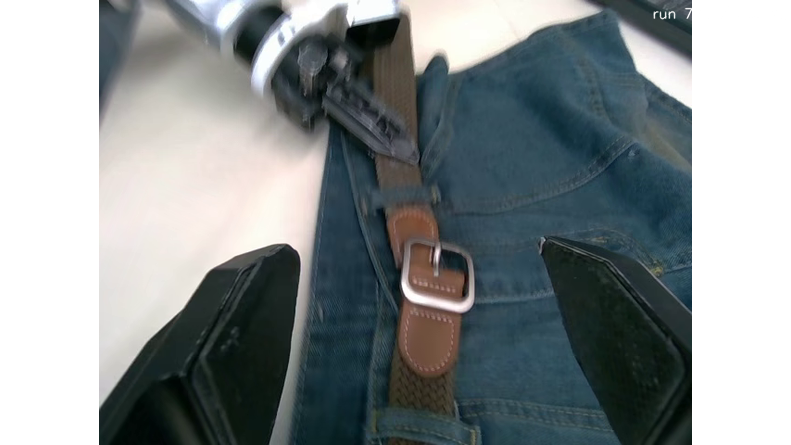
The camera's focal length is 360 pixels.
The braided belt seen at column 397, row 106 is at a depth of 27 centimeters.
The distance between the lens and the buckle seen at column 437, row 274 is 20 centimeters.
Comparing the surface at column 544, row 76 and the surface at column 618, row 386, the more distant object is the surface at column 544, row 76.
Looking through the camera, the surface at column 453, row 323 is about 19 centimeters away.
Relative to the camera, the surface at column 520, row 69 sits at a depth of 34 centimeters.
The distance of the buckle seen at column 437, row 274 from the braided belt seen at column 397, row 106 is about 13 centimeters.
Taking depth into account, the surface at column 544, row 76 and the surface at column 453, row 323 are 26 centimeters apart.
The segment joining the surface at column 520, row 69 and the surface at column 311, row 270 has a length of 27 centimeters.
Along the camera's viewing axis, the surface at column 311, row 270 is 22 centimeters out.
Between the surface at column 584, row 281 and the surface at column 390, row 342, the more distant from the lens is the surface at column 390, row 342.
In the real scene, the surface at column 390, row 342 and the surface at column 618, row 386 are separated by 13 centimeters, point to point.
